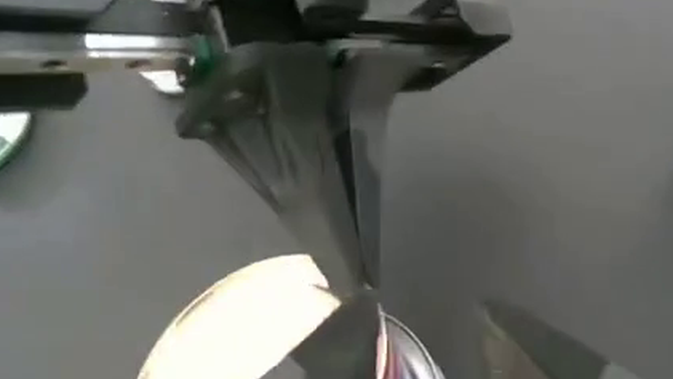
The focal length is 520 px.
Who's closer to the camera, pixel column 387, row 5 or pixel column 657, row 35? pixel column 657, row 35
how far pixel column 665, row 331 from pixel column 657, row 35 approximately 6.3 in
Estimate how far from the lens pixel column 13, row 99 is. approximately 6.1 in
